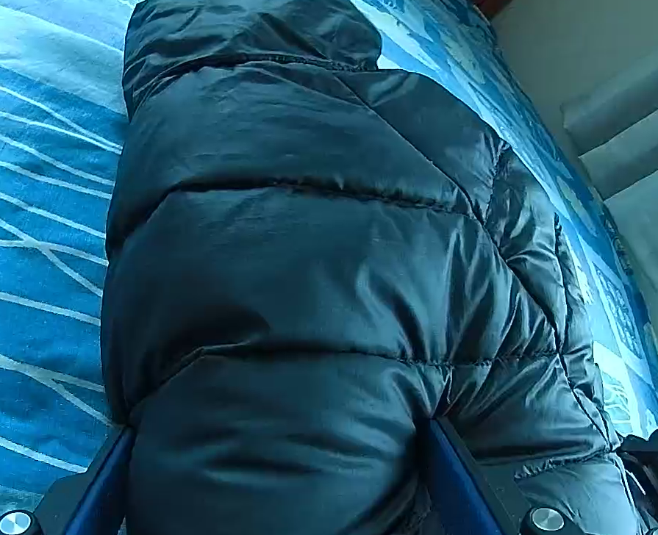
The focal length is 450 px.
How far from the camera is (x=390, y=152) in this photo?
0.120 m

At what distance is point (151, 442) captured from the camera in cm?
8.5

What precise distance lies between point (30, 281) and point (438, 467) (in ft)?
0.390

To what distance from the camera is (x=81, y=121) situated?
142mm

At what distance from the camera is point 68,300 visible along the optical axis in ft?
0.372

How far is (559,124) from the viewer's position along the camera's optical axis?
3.545ft

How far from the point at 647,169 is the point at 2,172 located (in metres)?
1.031

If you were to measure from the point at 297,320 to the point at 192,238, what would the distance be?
0.095 ft

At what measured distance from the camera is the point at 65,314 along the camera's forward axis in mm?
111

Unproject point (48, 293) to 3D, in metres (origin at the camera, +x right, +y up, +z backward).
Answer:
(-0.079, -0.006, -0.110)

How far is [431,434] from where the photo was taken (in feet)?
0.328

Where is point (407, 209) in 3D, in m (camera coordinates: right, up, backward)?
(0.020, 0.015, -0.115)

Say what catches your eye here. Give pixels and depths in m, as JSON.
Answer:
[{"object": "black quilted puffer jacket", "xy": [306, 279], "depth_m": 0.094}]

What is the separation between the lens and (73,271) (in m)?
0.118

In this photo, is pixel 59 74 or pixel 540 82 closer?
pixel 59 74

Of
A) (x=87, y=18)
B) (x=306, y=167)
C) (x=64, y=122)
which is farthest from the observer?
(x=87, y=18)

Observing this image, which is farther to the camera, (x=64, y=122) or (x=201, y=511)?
(x=64, y=122)

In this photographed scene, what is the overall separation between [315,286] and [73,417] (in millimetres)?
72
